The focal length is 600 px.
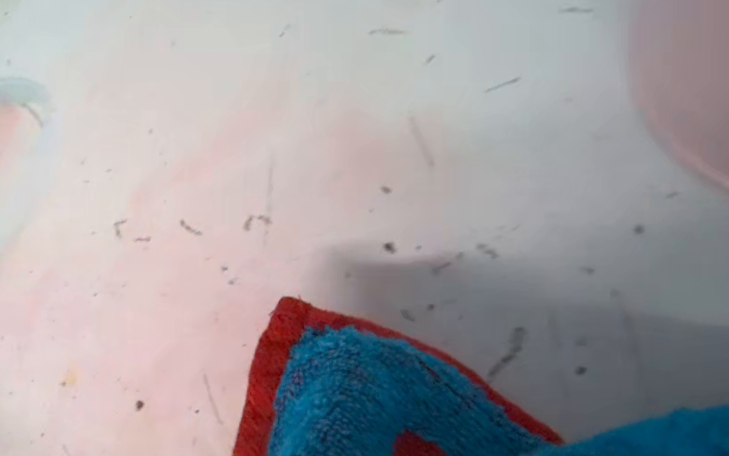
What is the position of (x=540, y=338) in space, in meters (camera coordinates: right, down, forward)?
(0.045, 0.028, 0.173)

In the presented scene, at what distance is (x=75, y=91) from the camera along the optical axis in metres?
0.246

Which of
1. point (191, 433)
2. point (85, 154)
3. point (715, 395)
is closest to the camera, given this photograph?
point (715, 395)

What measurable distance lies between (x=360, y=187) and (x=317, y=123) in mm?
27

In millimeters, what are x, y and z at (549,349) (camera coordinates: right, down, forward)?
(47, 31, 171)

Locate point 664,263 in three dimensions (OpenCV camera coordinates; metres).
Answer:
(0.072, 0.010, 0.173)

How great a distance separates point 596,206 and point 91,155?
176 mm

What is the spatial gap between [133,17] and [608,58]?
17.1cm

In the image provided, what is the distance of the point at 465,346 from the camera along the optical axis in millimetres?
176

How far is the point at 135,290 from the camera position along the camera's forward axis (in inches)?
8.19

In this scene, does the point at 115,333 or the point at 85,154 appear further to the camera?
the point at 85,154

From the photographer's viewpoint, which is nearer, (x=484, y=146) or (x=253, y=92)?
(x=484, y=146)

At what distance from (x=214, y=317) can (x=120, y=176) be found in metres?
0.070

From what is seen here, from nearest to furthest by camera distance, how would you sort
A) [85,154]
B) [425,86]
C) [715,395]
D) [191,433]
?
1. [715,395]
2. [191,433]
3. [425,86]
4. [85,154]

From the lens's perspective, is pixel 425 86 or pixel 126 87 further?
pixel 126 87

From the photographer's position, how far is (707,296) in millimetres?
168

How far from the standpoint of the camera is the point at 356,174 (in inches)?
7.95

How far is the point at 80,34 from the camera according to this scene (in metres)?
0.255

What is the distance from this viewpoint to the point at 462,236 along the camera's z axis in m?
0.187

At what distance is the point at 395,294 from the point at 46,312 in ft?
0.441

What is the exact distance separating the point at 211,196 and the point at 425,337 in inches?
3.45

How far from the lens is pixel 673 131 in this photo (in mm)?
177

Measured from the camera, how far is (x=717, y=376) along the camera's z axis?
0.161 meters
